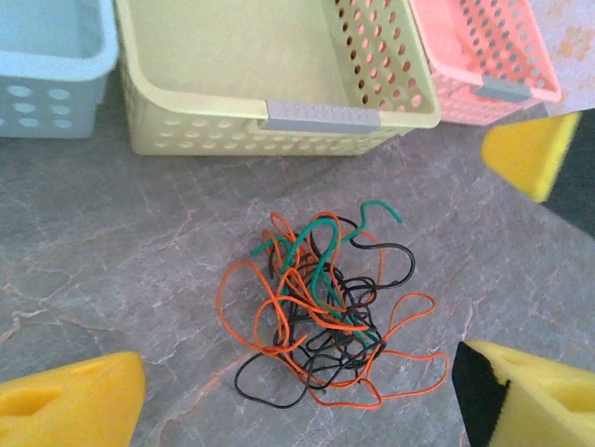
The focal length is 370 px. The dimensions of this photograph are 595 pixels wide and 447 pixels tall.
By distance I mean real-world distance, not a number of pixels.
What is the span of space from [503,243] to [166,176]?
1.173ft

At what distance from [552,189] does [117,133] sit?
9.19 inches

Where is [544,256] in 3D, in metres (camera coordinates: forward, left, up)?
(0.435, -0.302, -0.039)

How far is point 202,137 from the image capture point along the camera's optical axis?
22.0 cm

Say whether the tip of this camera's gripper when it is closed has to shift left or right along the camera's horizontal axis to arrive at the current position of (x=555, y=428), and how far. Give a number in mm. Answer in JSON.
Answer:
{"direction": "right", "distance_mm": 41}

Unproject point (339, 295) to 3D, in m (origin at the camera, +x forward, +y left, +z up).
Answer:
(0.251, -0.032, -0.049)

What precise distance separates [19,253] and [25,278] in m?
0.014

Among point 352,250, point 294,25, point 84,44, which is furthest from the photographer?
point 294,25

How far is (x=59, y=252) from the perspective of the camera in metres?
0.198

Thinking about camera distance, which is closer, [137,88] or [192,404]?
[137,88]

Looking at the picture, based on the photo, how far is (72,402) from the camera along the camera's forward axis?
2.61 inches

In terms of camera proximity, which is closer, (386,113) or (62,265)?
(62,265)

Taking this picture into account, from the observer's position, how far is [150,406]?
7.87 inches

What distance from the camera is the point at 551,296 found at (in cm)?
41.9

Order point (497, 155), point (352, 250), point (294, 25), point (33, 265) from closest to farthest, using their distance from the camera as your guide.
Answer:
point (497, 155) < point (33, 265) < point (352, 250) < point (294, 25)

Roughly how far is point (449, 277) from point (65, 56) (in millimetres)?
348

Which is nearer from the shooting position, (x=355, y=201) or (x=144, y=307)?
(x=144, y=307)

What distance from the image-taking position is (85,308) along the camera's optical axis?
0.197m

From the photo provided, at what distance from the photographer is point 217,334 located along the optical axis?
0.228m

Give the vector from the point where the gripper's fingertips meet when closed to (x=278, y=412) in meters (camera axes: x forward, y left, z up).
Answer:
(0.139, 0.011, -0.085)

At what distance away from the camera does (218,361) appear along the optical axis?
0.733 feet

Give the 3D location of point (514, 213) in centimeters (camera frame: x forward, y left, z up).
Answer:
(42.8, -26.1, 1.2)

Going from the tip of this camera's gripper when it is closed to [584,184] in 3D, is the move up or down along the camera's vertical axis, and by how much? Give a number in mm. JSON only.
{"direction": "up", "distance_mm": 49}

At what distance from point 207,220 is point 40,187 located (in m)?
0.096

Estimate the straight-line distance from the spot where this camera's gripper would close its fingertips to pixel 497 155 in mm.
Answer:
125

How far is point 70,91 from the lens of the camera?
165 mm

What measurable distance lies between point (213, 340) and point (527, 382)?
7.39 inches
